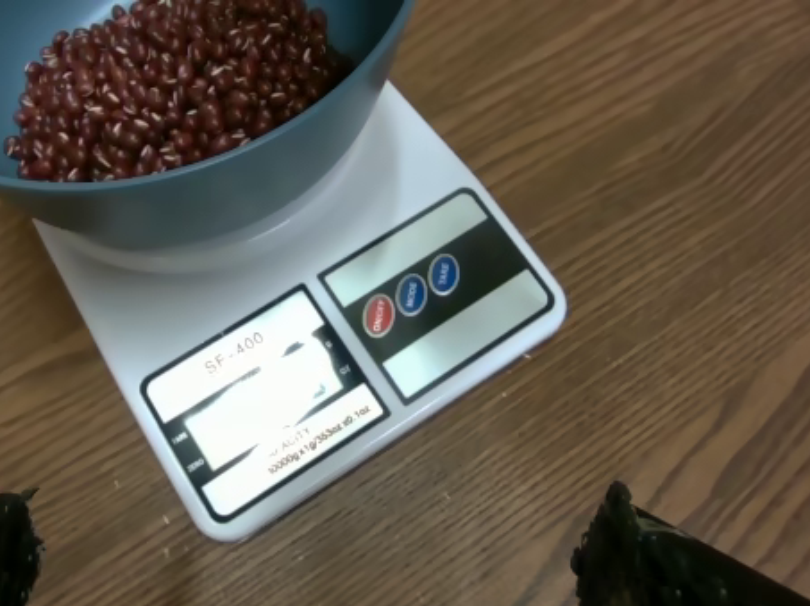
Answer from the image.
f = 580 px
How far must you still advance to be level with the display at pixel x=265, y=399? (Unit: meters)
0.096

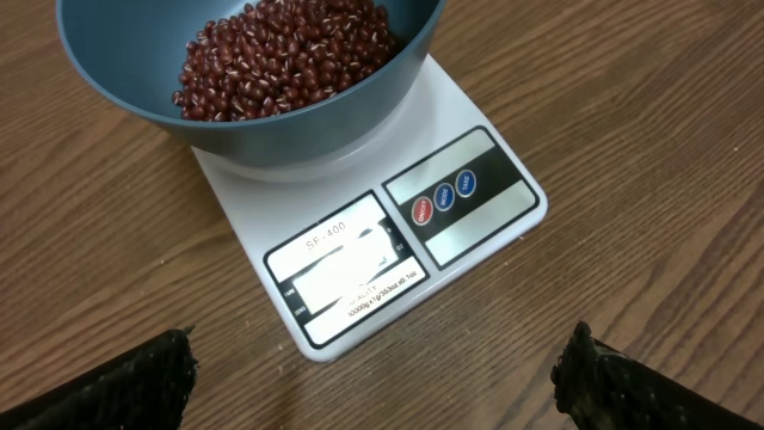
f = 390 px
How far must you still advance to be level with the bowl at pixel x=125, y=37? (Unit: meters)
0.135

